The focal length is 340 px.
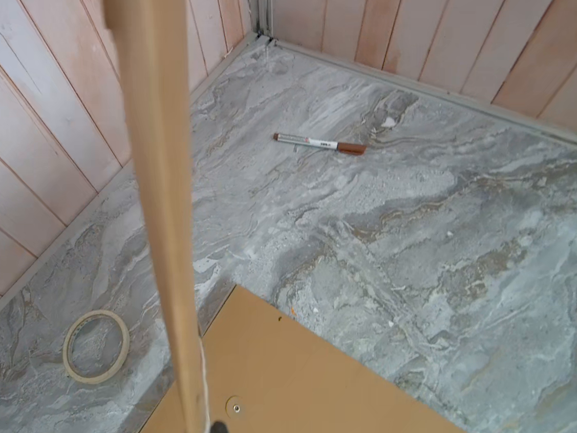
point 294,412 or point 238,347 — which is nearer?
point 294,412

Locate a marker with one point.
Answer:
[318,143]

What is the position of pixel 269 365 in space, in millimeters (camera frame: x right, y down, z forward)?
(-25, 165, 401)

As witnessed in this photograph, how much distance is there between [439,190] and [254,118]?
11.63 inches

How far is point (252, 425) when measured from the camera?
0.369 meters

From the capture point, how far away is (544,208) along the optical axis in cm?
52.7

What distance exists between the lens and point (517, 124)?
0.610m

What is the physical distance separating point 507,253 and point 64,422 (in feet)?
1.889

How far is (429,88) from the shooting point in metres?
0.694

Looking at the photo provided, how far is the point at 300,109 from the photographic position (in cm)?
61.3

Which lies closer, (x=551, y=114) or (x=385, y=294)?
(x=385, y=294)

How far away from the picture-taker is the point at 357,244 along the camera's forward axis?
0.489 m

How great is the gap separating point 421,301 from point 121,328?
0.375 metres

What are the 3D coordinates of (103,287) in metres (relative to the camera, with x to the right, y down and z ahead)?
(-0.267, 0.095, 0.445)

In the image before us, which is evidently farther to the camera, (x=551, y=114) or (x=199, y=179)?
(x=551, y=114)

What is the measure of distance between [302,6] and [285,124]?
0.249 meters

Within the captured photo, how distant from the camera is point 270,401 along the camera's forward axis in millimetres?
382

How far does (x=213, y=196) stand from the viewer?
52.5 centimetres
